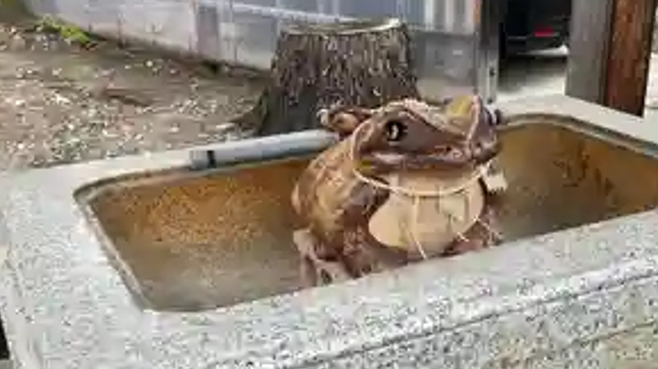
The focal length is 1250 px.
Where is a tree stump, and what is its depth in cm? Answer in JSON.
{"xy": [335, 71], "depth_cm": 320.9}
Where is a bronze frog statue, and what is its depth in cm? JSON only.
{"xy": [399, 187], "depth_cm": 167.2}
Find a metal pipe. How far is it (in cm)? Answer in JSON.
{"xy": [260, 149], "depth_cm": 192.1}
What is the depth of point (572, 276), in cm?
150.7
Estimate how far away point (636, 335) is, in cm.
157.7
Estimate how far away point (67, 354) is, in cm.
138.9
